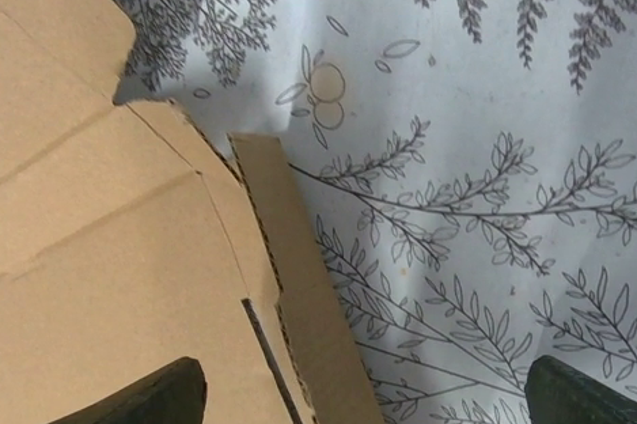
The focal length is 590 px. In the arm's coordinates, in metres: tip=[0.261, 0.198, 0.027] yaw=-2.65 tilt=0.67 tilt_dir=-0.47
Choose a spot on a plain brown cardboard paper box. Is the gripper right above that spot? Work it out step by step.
Plain brown cardboard paper box: pixel (29, 214)
Spot straight below the gripper: (399, 335)
Error right in the picture ≈ -0.136 m
Error up in the picture ≈ 0.028 m
Picture right, in the arm's axes = (cos(yaw), sin(yaw)) = (cos(-2.65), sin(-2.65)) = (-0.882, -0.472)
Picture up, in the arm's axes = (-sin(yaw), cos(yaw)) = (0.472, -0.882)
Move = error right × picture right + error up × picture up = -0.136 × (-0.882, -0.472) + 0.028 × (0.472, -0.882) = (0.133, 0.039) m
New position = tip + move = (0.261, 0.198) + (0.133, 0.039) = (0.394, 0.237) m
Distance to move = √(0.133² + 0.039²) = 0.139 m
Lined up (within 0.02 m)? 0.139 ≥ 0.02, so no
